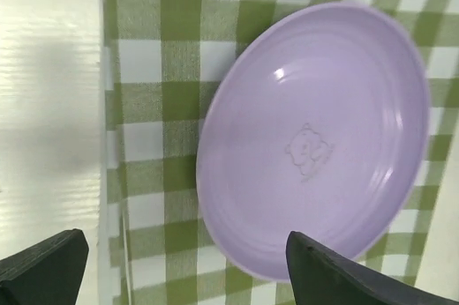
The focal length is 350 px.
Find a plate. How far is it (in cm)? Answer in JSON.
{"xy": [313, 137], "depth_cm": 26.1}
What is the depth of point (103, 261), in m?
0.239
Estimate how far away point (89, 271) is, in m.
0.238
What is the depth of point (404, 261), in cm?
34.5
